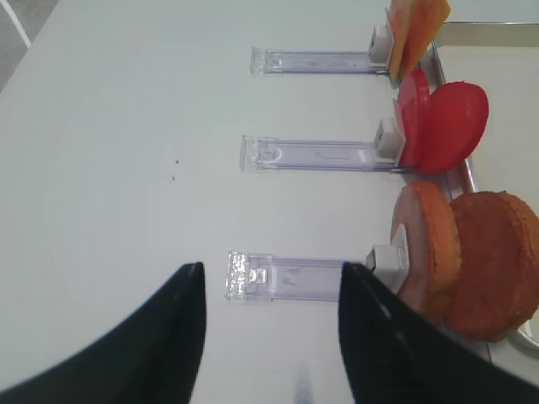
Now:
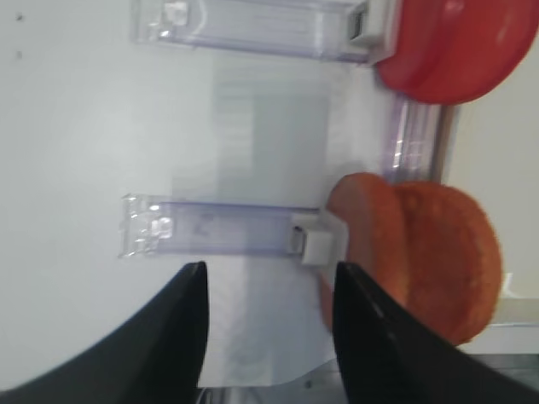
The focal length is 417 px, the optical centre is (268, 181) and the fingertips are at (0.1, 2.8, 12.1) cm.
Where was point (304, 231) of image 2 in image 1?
[373, 249]
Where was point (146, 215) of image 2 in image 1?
[245, 265]
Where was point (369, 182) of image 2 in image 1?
[418, 185]
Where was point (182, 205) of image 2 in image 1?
[275, 259]
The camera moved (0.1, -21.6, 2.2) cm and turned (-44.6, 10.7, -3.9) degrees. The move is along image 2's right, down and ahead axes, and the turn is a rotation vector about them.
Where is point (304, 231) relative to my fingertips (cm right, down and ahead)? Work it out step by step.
In image 1: (373, 249)
Lens distortion: small
With the camera's turn undone = (373, 249) rotated by (44.6, -10.7, 3.9) degrees = (309, -106)
Shift in y = -106 - 231 = -337 px
Pixels from centre = -106 - 181 = -287 px
Depth = (focal length * move down - pixels from centre * move ahead) / shift = (417 * (-21.6) - (-287) * 2.2) / (-337) = (-9007.2 - (-631.4)) / (-337) = -8375.8 / (-337) = 24.9 cm
Right of the camera = (x - centre x) * depth / focal length = (304 - 268) * 24.9 / 417 = 2.1 cm
Down from the camera = (y - centre y) * depth / focal length = (231 - 181) * 24.9 / 417 = 3.0 cm
From the fingertips = (right, down, depth) - fingertips = (2.1, 3.0, 24.9) - (0.1, 2.8, 12.1) = (2.0, 0.2, 12.8) cm
If I closed now, would that point be between the fingertips? no
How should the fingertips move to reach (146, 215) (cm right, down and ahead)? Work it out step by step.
In image 1: (245, 265)
Lens distortion: small
With the camera's turn undone = (245, 265) rotated by (44.6, -10.7, 3.9) degrees = (156, -102)
Shift in y = -102 - 215 = -317 px
Pixels from centre = -102 - 181 = -283 px
Depth = (focal length * move down - pixels from centre * move ahead) / shift = (417 * (-21.6) - (-283) * 2.2) / (-317) = (-9007.2 - (-622.6)) / (-317) = -8384.6 / (-317) = 26.4 cm
Right of the camera = (x - centre x) * depth / focal length = (146 - 268) * 26.4 / 417 = -7.7 cm
Down from the camera = (y - centre y) * depth / focal length = (215 - 181) * 26.4 / 417 = 2.2 cm
From the fingertips = (right, down, depth) - fingertips = (-7.7, 2.2, 26.4) - (0.1, 2.8, 12.1) = (-7.8, -0.6, 14.3) cm
If I closed now, would that point be between the fingertips? no
